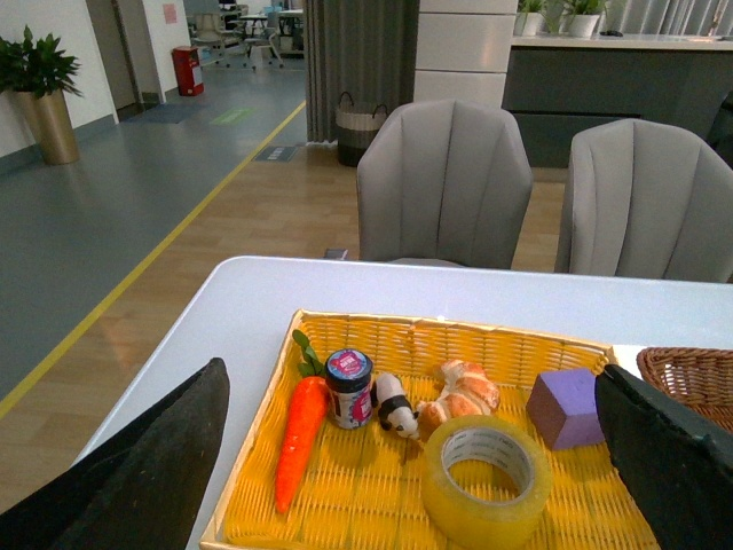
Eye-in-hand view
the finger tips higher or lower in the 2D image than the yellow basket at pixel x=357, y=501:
higher
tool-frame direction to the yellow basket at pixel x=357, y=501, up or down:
down
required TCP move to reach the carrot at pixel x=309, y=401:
6.7 centimetres left; 28.0 centimetres down; 27.5 centimetres forward
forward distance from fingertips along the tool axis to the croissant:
28.3 centimetres
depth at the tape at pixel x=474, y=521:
37.1 centimetres
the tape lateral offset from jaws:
8.0 centimetres right
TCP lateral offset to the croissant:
10.2 centimetres right
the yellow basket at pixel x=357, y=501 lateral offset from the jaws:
1.6 centimetres left
